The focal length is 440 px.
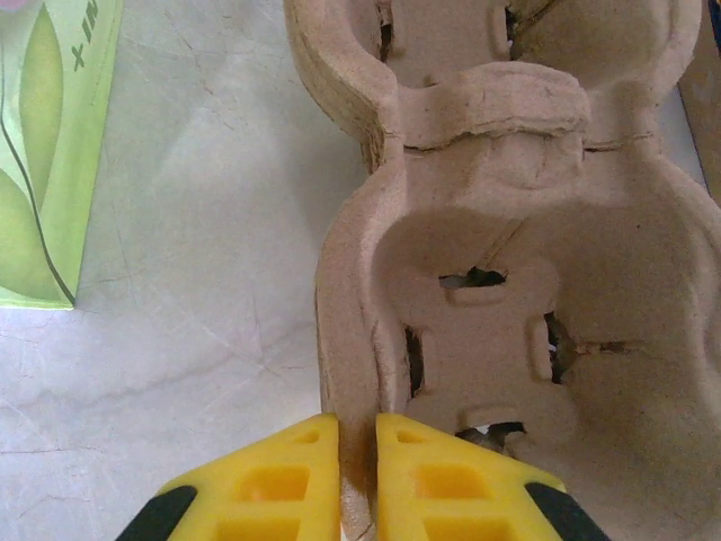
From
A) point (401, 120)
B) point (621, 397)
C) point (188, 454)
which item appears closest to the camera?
point (401, 120)

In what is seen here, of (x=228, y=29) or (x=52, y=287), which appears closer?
(x=52, y=287)

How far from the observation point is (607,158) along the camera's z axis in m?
0.11

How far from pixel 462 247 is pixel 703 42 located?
0.14 meters

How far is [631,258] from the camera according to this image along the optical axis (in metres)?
0.11

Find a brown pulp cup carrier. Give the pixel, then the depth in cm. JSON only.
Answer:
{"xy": [507, 259], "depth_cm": 12.9}

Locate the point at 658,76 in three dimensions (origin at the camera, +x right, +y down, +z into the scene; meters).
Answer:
(0.072, -0.046, 0.104)

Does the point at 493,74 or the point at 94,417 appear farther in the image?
the point at 94,417

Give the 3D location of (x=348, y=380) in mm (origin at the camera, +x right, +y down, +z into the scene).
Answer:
(-1, 22, 91)

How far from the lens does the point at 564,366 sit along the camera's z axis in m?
0.14

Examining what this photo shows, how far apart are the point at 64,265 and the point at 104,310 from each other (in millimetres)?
19

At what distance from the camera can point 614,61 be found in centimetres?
11.3

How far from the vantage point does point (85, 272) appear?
147 mm

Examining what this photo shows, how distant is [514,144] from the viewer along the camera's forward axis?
9.9 centimetres

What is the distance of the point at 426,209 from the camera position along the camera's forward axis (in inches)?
3.99

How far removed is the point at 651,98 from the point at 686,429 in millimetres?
81

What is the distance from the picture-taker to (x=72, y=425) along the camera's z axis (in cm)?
14.2

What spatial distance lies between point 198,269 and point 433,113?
0.313 feet
